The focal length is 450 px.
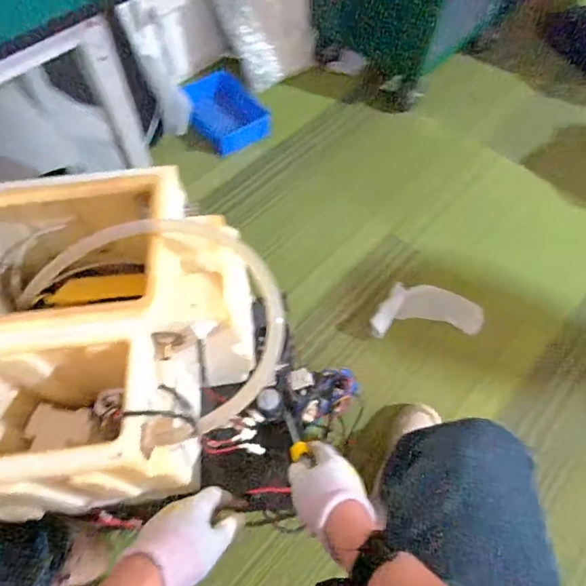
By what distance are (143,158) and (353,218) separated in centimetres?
67.5

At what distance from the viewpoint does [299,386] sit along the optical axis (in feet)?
2.771

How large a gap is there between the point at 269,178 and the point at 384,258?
1.468 feet

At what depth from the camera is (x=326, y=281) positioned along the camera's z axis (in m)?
1.198

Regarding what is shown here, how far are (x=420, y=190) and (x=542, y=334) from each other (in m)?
0.531

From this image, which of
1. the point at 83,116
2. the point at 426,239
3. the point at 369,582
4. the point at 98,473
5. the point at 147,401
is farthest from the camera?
the point at 426,239

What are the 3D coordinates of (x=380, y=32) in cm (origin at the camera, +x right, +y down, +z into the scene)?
(28.9, -86.5, 148.5)

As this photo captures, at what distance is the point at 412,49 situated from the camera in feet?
4.799

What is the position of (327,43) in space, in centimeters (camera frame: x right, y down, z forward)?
(12.0, -87.2, 156.7)

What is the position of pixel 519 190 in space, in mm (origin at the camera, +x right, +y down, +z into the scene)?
(645, -293, 1277)

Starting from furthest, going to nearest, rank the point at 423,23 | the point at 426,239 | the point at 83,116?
the point at 423,23
the point at 426,239
the point at 83,116

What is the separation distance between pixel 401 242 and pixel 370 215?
13.8 cm

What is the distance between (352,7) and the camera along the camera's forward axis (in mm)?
1487

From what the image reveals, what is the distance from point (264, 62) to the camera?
1.560m

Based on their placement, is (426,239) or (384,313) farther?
(426,239)

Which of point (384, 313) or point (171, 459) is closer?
point (171, 459)

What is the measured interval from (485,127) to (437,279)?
68.9 cm

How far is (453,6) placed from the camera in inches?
53.40

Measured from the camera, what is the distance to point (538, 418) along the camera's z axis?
1.062m

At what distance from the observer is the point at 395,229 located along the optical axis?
130.2cm

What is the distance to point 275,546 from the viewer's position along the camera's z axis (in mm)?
892

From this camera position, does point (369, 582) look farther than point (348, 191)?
No

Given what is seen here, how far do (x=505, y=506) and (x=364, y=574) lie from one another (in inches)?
6.40
